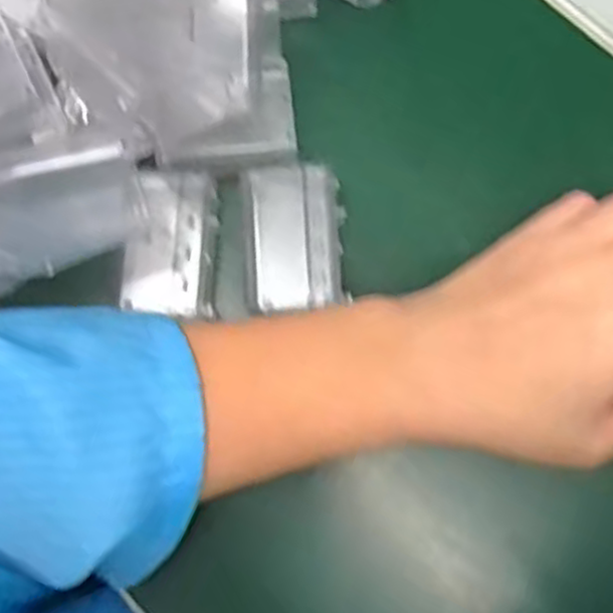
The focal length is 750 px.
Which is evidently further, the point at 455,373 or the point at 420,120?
the point at 420,120

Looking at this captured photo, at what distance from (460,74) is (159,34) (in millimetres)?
142

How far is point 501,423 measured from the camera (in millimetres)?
256

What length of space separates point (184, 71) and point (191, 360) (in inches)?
4.11

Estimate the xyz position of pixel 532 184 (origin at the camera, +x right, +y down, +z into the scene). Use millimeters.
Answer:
(101, -55, 336)

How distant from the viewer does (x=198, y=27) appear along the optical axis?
0.261m

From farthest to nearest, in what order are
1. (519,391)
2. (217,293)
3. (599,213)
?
(217,293) → (599,213) → (519,391)

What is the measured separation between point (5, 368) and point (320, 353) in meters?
0.103

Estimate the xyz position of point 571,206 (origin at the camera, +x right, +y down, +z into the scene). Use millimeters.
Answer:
(103, -39, 293)

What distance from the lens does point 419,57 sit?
32.6 centimetres

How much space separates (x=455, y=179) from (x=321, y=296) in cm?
9.4

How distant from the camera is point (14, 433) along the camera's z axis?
9.09 inches

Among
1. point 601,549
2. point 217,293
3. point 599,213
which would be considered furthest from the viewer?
point 601,549

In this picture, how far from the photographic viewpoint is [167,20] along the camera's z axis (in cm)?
25.5

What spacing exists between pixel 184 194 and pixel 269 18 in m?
0.077

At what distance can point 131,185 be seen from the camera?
28.1 cm

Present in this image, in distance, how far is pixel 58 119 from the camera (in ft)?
0.823

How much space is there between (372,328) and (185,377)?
6.8 centimetres

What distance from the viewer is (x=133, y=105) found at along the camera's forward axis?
0.857 ft

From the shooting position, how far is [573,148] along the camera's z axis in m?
0.330

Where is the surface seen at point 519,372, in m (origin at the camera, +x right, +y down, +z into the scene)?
(0.070, 0.021, 0.256)

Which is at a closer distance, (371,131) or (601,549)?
(371,131)

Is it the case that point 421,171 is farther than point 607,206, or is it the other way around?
point 421,171
